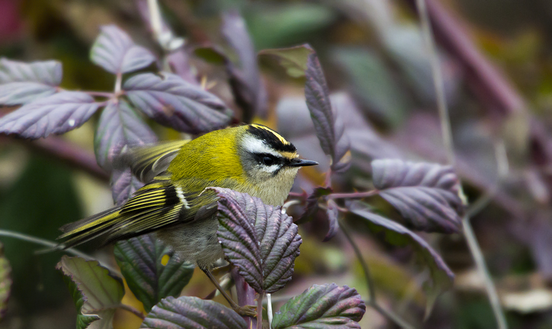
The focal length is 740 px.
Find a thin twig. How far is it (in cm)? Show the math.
Position in the image: (361, 261)
Endpoints: (340, 219), (375, 302)
Span in pixels = √((375 - 340)² + (302 - 219)²) = 90 px
Physical span ≈ 3.0 cm
Distance = focal length × physical span / span in pixels = 740 × 3.0 / 90 = 24.7 cm
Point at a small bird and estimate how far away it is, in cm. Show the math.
Position in the image: (188, 195)
Endpoints: (63, 245), (295, 148)
Span in pixels = √((295 - 63)² + (245 - 148)²) = 251 px
Physical span ≈ 8.7 cm
Distance = focal length × physical span / span in pixels = 740 × 8.7 / 251 = 25.6 cm
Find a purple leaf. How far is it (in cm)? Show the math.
Position in the image: (324, 115)
Endpoints: (309, 54), (341, 169)
Span in pixels = √((341 - 309)² + (169 - 54)²) = 119 px
Physical span ≈ 3.7 cm
Distance = focal length × physical span / span in pixels = 740 × 3.7 / 119 = 23.0 cm
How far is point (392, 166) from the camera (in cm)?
23.8
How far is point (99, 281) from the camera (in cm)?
21.1
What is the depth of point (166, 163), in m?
0.267
